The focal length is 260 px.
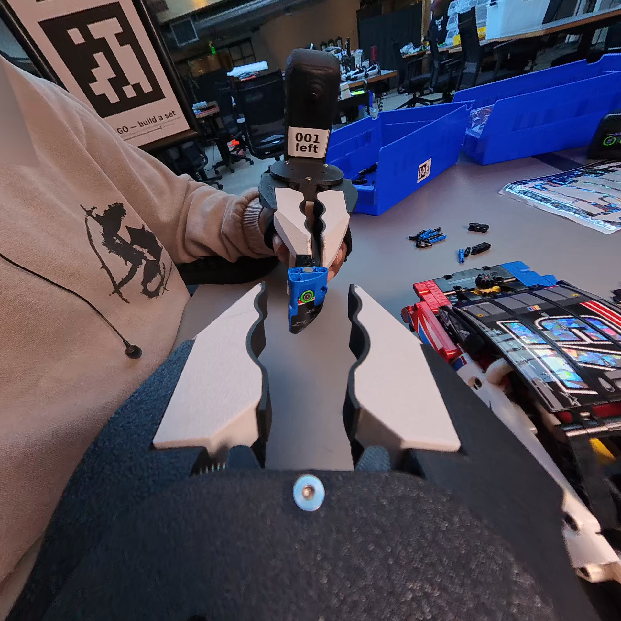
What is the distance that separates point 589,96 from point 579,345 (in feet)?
1.825

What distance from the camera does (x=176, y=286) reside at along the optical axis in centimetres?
36.1

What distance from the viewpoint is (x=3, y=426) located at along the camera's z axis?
170 mm

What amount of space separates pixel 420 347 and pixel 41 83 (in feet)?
1.444

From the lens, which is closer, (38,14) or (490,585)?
(490,585)

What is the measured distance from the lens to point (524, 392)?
0.147 meters

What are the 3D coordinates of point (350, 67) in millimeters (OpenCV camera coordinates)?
(528, -3211, 3442)

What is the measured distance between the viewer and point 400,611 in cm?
3.7

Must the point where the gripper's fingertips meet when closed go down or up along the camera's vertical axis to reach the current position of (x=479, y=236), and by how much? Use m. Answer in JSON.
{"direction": "up", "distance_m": 0.081}

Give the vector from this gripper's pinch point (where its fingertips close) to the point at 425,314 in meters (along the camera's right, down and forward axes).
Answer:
(0.087, 0.017, 0.045)

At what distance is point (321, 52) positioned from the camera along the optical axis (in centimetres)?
20.7

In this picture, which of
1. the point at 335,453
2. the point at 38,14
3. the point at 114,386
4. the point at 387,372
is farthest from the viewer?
the point at 38,14

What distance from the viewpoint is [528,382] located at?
0.123 m

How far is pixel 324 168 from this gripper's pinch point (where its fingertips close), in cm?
16.9

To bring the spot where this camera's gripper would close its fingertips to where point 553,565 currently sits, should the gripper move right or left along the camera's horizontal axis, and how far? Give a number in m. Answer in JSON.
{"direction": "right", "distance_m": 0.041}

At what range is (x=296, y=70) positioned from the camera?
20.4 cm

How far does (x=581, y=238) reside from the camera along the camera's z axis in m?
0.292

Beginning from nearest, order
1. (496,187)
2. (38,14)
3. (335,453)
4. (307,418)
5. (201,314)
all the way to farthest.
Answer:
(335,453), (307,418), (201,314), (496,187), (38,14)

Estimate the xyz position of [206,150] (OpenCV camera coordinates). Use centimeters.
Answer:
(-190.6, -294.7, 479.1)

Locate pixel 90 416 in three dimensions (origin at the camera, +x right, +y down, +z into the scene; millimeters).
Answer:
(-180, 86, 213)

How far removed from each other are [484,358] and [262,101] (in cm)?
314.7

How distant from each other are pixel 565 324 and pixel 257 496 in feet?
0.578

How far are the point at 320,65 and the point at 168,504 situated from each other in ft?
0.905

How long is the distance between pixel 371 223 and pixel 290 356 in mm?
283

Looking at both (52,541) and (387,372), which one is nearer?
(52,541)

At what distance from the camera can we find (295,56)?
0.203m

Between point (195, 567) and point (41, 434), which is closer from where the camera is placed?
point (195, 567)
